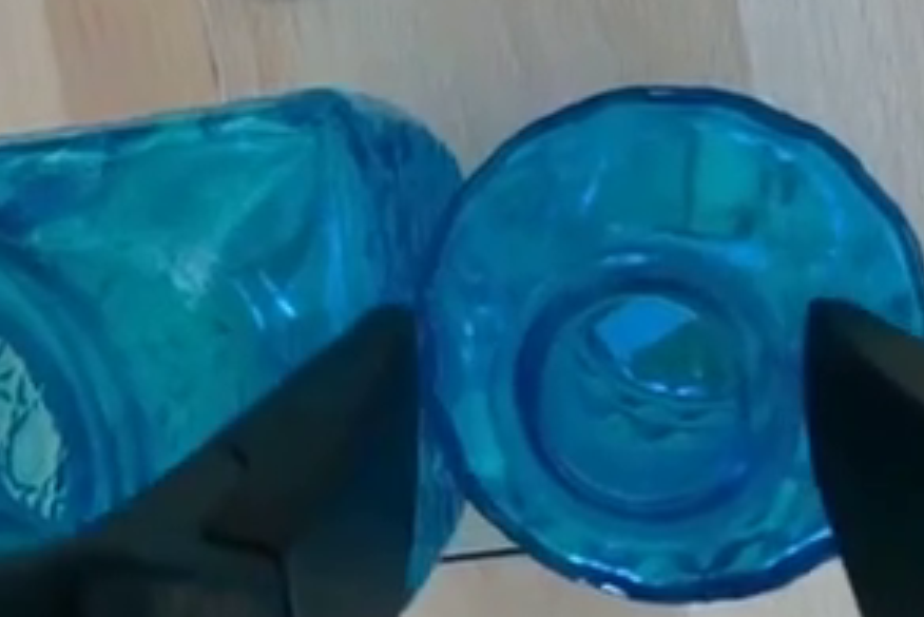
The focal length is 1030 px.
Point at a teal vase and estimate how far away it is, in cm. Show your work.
Location: (666, 340)
Opposite edges: (554, 571), (774, 111)
Span in pixels = √((774 - 554)² + (571 - 111)²) = 510 px
Actual span ≈ 5.6 cm
Depth = focal length · actual span / span in pixels = 1030 · 5.6 / 510 = 11.3 cm
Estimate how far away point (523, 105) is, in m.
0.213
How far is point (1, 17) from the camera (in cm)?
28.5
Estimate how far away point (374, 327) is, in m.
0.099
